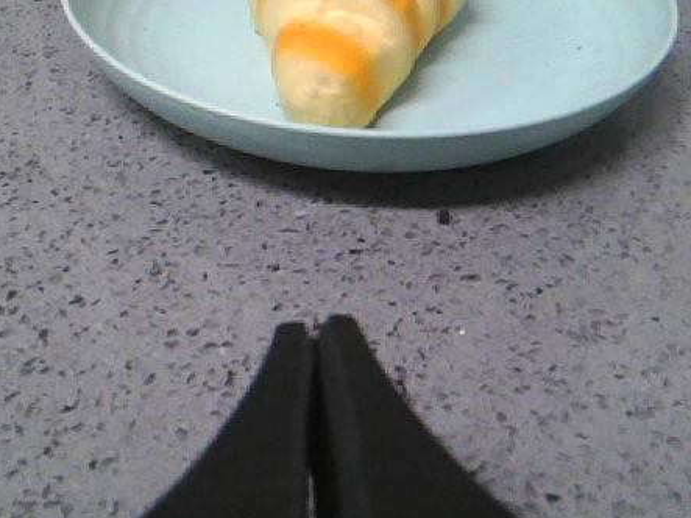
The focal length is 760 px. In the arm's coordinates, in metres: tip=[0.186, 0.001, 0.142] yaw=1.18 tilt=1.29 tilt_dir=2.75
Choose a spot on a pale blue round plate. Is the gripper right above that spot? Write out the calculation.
Pale blue round plate: at (568, 30)
Where the gripper would land: (333, 508)
Offset right in the picture ~ 0.092 m
Offset up in the picture ~ 0.178 m
Picture right, in the arm's axes = (cos(yaw), sin(yaw)) = (cos(1.18), sin(1.18)) = (0.381, 0.925)
Picture up, in the arm's axes = (-sin(yaw), cos(yaw)) = (-0.925, 0.381)
Move = offset right * picture right + offset up * picture up = 0.092 * (0.381, 0.925) + 0.178 * (-0.925, 0.381) = (-0.130, 0.153) m
Goal = tip + move = (0.186, 0.001) + (-0.130, 0.153) = (0.056, 0.154) m
Length of the move = sqrt((-0.130)**2 + 0.153**2) = 0.201 m
Lined up (within 0.02 m)? 0.201 >= 0.02, so no
